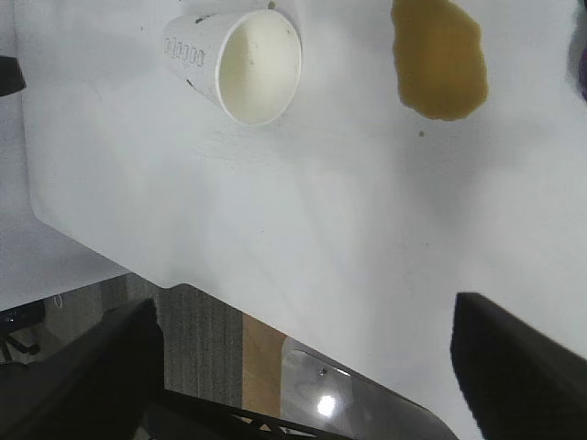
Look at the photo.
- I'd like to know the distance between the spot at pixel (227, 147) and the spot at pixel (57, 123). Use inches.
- approx. 13.1 in
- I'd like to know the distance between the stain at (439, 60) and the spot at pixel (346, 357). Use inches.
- approx. 9.6 in
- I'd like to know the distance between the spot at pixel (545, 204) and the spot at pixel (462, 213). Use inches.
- approx. 2.0 in
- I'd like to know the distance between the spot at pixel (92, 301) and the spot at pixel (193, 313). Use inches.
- approx. 32.8 in
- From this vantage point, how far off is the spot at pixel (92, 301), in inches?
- approx. 92.7 in
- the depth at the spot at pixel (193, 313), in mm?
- approx. 1805 mm
